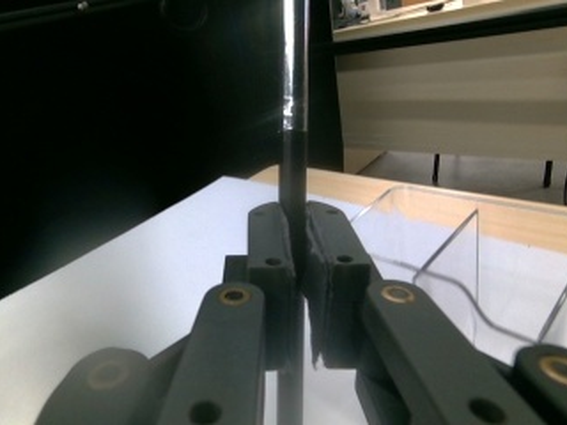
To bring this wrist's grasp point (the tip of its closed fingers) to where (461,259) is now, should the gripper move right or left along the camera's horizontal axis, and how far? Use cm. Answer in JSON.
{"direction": "right", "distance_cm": 7.8}

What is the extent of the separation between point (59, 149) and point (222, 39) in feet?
2.306

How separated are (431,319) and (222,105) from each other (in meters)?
1.501

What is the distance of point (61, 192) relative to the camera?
44.18 inches

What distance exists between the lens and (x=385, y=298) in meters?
0.070

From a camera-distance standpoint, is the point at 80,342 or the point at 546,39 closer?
the point at 80,342

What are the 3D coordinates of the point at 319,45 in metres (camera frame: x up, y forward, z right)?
(0.497, 1.147, 0.106)

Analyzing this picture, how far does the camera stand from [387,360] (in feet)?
0.206

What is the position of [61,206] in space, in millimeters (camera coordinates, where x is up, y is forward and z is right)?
(19, 1129, -679)

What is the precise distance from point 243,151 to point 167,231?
3.803 ft

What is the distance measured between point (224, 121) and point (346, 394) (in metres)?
1.380

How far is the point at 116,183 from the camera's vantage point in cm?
123.5

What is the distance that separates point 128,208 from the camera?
1.279 m

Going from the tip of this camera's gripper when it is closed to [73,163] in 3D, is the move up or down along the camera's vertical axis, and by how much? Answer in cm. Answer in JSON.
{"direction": "up", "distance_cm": 15.6}

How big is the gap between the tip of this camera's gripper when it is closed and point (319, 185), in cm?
40.2

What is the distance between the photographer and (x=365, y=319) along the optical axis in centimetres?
7.2

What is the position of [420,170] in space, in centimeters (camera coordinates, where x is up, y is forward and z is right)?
(19.5, 183.8, 63.6)

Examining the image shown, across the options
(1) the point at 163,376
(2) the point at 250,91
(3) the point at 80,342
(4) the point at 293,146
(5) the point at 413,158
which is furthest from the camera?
(5) the point at 413,158

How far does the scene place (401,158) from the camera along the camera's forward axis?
1.985 meters

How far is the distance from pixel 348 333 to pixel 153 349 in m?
0.244

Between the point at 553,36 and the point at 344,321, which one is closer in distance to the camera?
the point at 344,321

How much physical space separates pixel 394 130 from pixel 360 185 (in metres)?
1.157

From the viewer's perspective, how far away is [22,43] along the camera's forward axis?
3.233ft

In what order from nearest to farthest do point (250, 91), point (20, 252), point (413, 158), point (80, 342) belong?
point (80, 342) → point (20, 252) → point (250, 91) → point (413, 158)

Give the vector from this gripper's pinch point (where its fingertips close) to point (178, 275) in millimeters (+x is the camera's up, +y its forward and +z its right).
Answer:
(-54, 251, -103)

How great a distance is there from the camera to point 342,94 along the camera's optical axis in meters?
1.626

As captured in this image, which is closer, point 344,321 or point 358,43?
point 344,321
